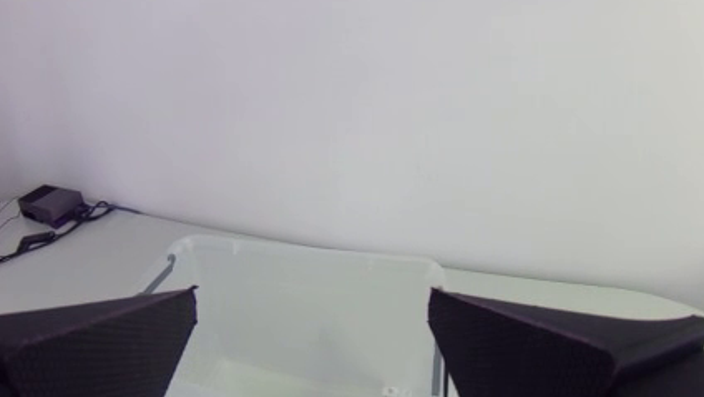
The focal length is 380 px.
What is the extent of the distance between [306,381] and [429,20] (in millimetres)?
498

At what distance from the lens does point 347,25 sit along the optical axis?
0.513 metres

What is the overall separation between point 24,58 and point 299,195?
0.972 metres

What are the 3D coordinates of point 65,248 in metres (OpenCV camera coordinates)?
(-0.648, 0.114, 0.676)

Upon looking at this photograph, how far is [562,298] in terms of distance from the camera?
20.96 inches

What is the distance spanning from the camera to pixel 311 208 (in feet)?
2.211

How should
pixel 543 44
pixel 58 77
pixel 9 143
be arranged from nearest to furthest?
pixel 543 44 → pixel 58 77 → pixel 9 143

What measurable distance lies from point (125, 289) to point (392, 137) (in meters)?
0.524

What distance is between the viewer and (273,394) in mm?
401

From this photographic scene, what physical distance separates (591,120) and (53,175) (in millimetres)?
1349

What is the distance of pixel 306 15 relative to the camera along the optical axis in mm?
522

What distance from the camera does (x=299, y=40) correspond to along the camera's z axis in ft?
1.785

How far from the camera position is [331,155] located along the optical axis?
2.021 ft

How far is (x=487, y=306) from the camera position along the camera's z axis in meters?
0.077

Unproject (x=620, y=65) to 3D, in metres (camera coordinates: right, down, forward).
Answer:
(0.384, -0.186, 0.412)

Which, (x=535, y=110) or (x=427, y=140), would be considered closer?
(x=535, y=110)

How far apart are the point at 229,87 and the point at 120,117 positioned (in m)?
0.326

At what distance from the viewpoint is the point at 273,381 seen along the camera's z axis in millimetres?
419

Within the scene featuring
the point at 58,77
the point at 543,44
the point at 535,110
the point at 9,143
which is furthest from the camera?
the point at 9,143

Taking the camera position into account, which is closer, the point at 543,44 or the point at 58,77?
the point at 543,44

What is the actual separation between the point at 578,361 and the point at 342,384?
416 mm

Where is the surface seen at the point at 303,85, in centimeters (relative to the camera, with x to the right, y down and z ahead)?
(-7.5, -17.9, 57.6)
